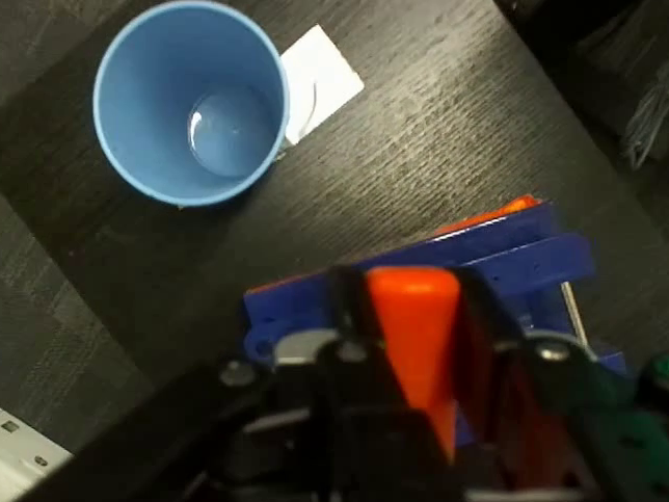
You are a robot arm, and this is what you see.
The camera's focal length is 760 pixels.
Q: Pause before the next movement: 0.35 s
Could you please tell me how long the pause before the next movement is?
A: The pause before the next movement is 0.35 seconds.
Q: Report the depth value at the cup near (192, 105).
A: 48.2 centimetres
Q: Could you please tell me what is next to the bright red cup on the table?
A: The cup is actually blue, and a small white piece of something lies next to it.
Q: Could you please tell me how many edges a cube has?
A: A cube has twelve edges.
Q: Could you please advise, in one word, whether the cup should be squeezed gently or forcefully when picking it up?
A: Gently
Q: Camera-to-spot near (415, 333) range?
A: 15.8 centimetres
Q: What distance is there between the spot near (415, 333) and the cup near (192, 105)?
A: 35.8 centimetres
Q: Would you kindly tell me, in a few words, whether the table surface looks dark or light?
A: It looks dark.
